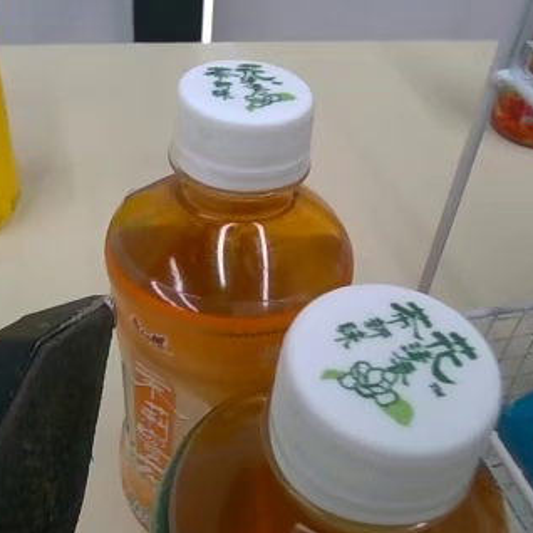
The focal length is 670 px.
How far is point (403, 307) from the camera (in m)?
0.092
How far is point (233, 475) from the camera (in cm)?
10.4
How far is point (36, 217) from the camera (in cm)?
34.1
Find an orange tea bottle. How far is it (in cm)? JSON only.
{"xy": [329, 520], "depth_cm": 8.7}
